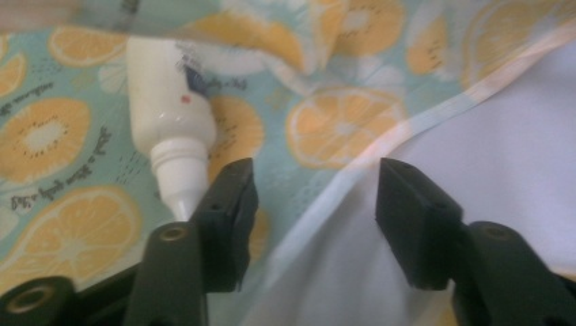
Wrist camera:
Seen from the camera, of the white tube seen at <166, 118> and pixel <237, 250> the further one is the white tube seen at <166, 118>.
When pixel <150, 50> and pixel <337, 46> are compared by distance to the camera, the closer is pixel <150, 50>.
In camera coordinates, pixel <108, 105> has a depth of 5.5 inches.
